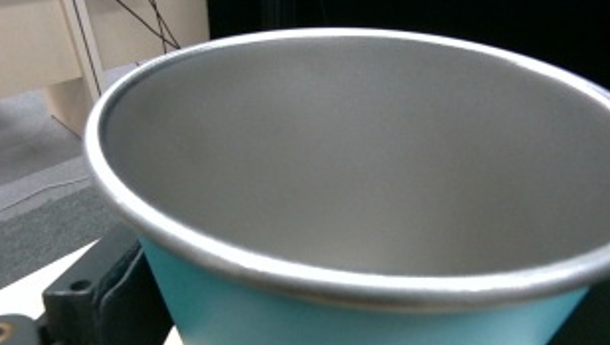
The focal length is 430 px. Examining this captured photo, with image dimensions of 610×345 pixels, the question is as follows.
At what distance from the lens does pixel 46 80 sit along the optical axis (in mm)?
1314

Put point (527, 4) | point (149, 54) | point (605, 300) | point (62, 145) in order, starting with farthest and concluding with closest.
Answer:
point (62, 145) > point (149, 54) > point (527, 4) > point (605, 300)

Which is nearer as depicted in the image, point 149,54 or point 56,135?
point 149,54

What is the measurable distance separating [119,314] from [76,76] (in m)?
1.507

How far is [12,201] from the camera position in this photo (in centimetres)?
139.0

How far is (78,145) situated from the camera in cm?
167.2

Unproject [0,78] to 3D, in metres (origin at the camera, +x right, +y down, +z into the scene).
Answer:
(-0.854, -0.263, 1.226)

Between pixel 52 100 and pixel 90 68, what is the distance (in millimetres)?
492

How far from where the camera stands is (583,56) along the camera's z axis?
0.736 meters

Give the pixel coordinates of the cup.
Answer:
(367,254)

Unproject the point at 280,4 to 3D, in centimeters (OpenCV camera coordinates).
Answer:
(-6.7, -45.1, 118.6)

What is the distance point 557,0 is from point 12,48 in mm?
1332

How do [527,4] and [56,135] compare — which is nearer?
[527,4]

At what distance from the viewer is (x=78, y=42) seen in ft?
4.323

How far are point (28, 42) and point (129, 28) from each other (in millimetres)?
296

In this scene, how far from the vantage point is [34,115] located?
6.130 ft

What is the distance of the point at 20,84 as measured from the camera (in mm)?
1267

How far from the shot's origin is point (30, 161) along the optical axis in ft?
5.192
